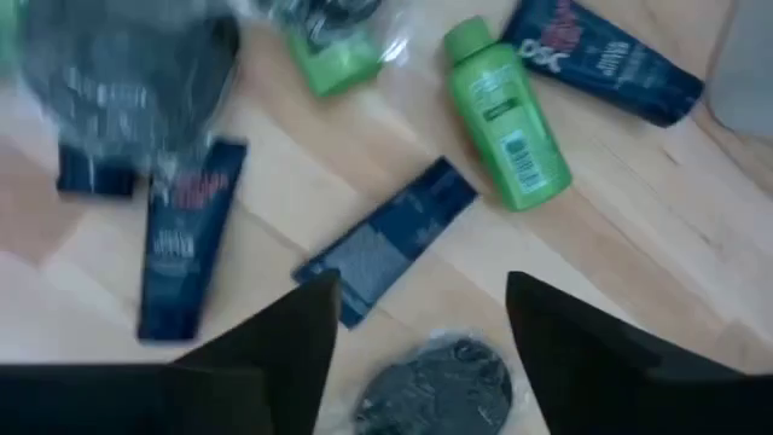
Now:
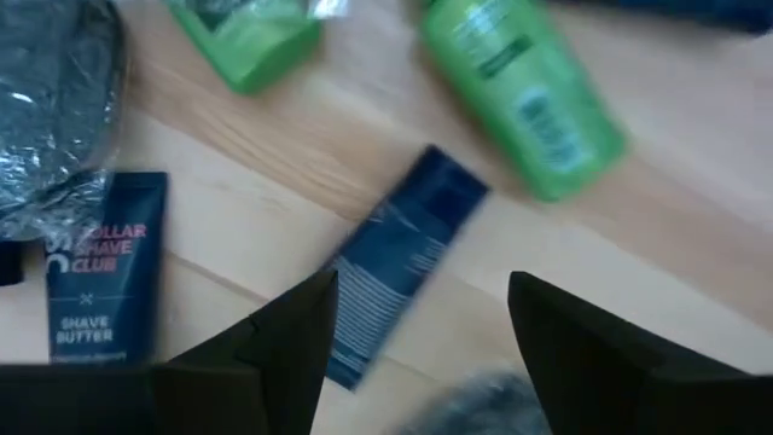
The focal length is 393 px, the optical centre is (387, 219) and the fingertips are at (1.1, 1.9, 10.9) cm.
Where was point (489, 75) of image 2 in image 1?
[490, 118]
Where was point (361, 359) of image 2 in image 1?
[365, 304]
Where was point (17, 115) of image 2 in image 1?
[166, 89]
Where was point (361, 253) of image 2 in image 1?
[383, 223]
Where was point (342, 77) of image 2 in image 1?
[385, 100]
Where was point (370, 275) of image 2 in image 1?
[387, 241]
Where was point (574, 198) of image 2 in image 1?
[529, 211]
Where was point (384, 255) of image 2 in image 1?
[398, 228]
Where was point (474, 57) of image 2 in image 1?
[481, 105]
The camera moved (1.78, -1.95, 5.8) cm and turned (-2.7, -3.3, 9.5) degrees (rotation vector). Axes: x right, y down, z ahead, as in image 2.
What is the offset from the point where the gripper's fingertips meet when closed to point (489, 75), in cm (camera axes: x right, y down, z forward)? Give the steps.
In image 1: (490, 118)
Lens distortion: small
With the camera's turn undone = (490, 118) rotated by (2.7, 3.3, -9.5) degrees = (496, 78)
Disparity in x = 496 - 489 = 7 px, too small to triangulate
Depth ≈ 12.7 cm
Right of the camera = (x - centre x) · depth / focal length = (489 - 387) · 12.7 / 393 = 3.3 cm
Down from the camera = (y - centre y) · depth / focal length = (75 - 219) · 12.7 / 393 = -4.7 cm
From the fingertips = (right, down, depth) - fingertips = (3.3, -4.7, 12.7) - (1.1, 1.9, 10.9) = (2.2, -6.6, 1.8) cm
Between the fingers? no
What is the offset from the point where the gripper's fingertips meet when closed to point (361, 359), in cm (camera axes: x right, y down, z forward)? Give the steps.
In image 1: (365, 304)
Lens distortion: small
With the camera's turn undone = (365, 304) rotated by (2.7, 3.3, -9.5) degrees = (400, 285)
Disparity in y = 285 - 359 = -74 px
Pixels from centre = 285 - 219 = 66 px
Depth = (focal length · move down - pixels from centre · move ahead) / disparity = (393 · (-1.95) - 66 · 5.8) / (-74) = (-766.35 - 382.8) / (-74) = -1149.15 / (-74) = 15.5 cm
Right of the camera = (x - centre x) · depth / focal length = (361 - 387) · 15.5 / 393 = -1.0 cm
Down from the camera = (y - centre y) · depth / focal length = (359 - 219) · 15.5 / 393 = 5.5 cm
From the fingertips = (right, down, depth) - fingertips = (-1.0, 5.5, 15.5) - (1.1, 1.9, 10.9) = (-2.1, 3.6, 4.6) cm
Between the fingers? no
